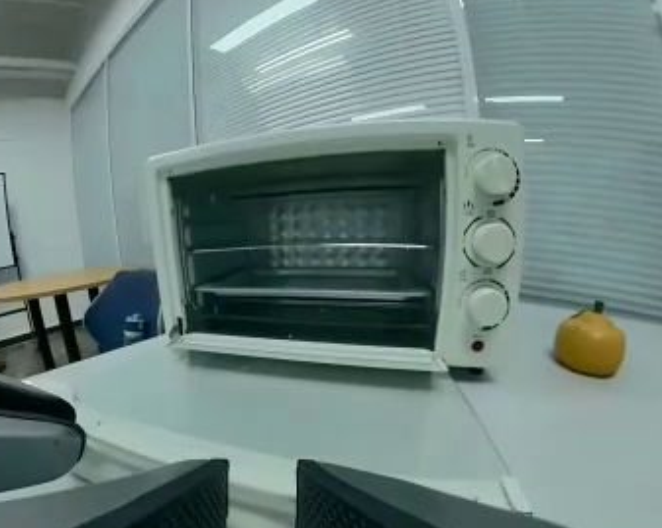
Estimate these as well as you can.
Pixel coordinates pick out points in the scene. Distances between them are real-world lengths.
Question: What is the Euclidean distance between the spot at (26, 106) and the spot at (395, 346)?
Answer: My estimate is 3765 mm.

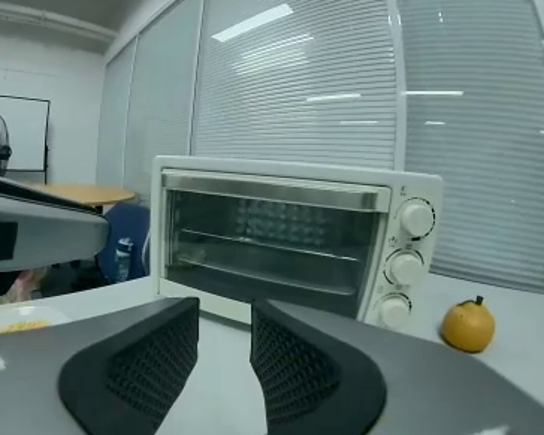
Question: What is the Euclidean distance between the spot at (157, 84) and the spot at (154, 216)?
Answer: My estimate is 1586 mm.

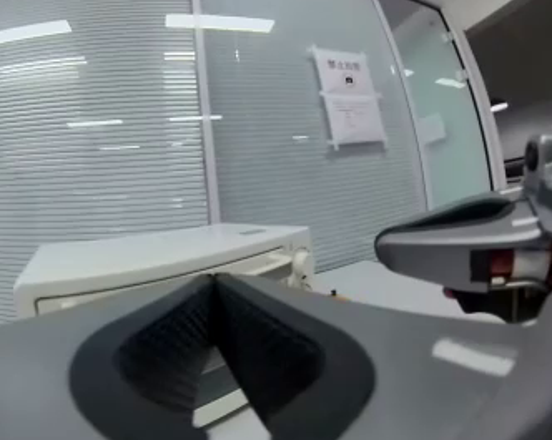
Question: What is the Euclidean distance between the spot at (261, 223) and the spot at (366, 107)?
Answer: My estimate is 732 mm.

